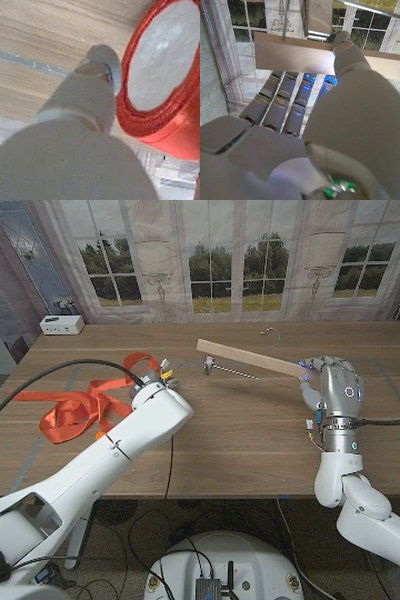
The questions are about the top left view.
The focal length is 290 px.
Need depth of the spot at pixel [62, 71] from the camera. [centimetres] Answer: About 32.4 centimetres from the camera.
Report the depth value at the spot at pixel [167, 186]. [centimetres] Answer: Somewhere near 55.4 centimetres.
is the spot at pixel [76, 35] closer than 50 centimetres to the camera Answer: yes
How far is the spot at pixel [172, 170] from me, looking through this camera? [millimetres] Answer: I'd say 565 millimetres.
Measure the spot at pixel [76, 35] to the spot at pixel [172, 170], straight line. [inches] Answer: Close to 15.6 inches.
